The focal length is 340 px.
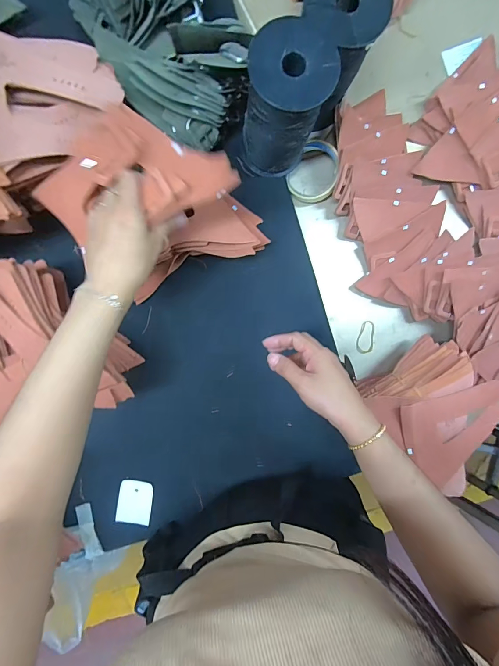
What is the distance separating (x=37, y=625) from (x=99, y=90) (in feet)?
1.659

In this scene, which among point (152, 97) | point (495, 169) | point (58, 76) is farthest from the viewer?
point (495, 169)

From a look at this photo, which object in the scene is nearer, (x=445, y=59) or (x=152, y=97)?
(x=152, y=97)

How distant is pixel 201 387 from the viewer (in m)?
0.545

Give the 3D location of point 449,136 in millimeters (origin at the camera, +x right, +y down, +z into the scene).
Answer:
(314, -308, 529)

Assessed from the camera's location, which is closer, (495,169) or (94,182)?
(94,182)

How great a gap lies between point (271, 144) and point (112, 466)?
1.726 ft

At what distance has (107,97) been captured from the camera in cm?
39.7

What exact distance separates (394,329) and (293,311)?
0.184 m

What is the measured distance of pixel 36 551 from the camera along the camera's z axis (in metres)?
0.245

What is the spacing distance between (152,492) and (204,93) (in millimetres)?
580

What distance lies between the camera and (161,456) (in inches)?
21.34

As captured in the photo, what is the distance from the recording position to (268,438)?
0.541 m

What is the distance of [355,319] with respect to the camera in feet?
1.881

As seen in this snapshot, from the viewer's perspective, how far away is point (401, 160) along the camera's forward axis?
53.1 centimetres

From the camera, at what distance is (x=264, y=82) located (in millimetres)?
359

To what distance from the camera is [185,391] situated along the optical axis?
0.544m

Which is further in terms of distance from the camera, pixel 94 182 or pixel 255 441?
pixel 255 441

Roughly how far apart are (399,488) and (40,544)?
1.029 feet

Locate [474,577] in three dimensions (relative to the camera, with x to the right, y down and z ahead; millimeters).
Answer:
(198, 215, 296)

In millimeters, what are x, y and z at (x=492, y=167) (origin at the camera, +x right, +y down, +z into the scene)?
(373, -255, 518)

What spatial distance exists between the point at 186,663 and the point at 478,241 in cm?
64.1

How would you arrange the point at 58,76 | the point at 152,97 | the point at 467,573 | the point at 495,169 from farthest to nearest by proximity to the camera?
the point at 495,169
the point at 152,97
the point at 58,76
the point at 467,573
